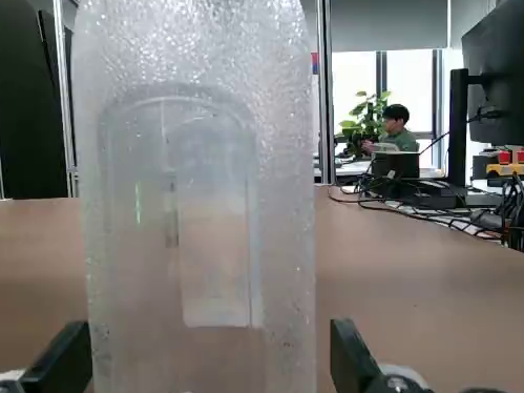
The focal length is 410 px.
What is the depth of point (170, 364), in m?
0.140
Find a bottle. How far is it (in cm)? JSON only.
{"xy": [191, 60], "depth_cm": 11.8}
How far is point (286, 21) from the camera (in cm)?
12.7
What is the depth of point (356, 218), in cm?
84.7
